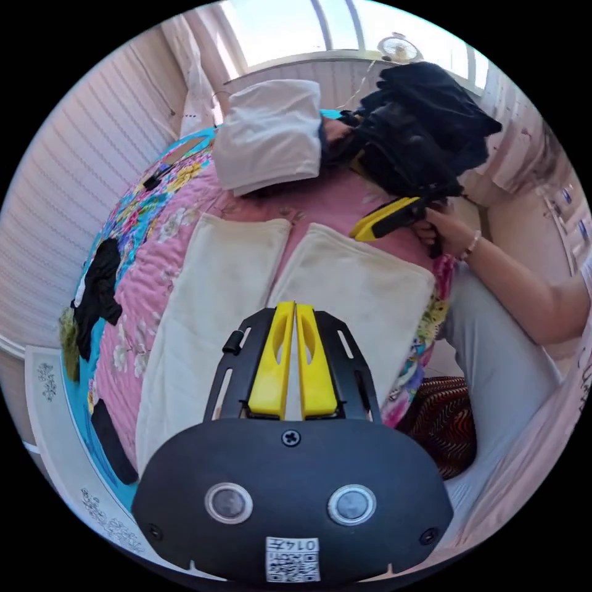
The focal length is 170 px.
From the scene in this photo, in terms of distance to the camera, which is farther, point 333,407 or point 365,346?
point 365,346

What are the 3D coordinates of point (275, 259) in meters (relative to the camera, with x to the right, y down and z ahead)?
(-0.042, -0.078, 0.306)

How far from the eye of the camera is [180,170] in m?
0.61

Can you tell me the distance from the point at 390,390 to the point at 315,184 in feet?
1.53

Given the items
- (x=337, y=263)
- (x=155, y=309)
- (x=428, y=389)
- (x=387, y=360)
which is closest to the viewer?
(x=387, y=360)

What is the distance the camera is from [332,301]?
0.26 meters

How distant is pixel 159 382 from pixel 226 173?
473 mm

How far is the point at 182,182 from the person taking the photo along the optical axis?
54.6 cm

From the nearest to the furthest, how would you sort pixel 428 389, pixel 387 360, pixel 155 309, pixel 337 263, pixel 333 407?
pixel 333 407 < pixel 387 360 < pixel 337 263 < pixel 155 309 < pixel 428 389

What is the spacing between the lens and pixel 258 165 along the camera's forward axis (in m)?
0.28

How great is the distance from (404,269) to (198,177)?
78.9cm

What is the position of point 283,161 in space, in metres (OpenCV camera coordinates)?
(-0.028, -0.264, 0.261)

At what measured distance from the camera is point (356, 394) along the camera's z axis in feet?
0.21

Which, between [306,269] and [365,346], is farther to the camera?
[306,269]

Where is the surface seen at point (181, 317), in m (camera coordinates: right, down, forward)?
(-0.237, 0.032, 0.301)

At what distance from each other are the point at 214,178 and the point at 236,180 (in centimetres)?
26.9

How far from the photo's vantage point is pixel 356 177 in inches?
14.32

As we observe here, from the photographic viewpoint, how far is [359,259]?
0.872 feet

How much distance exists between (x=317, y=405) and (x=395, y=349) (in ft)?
0.69

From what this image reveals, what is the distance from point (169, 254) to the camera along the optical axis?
395 millimetres

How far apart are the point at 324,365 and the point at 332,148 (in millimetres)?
449

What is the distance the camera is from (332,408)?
2.38 inches
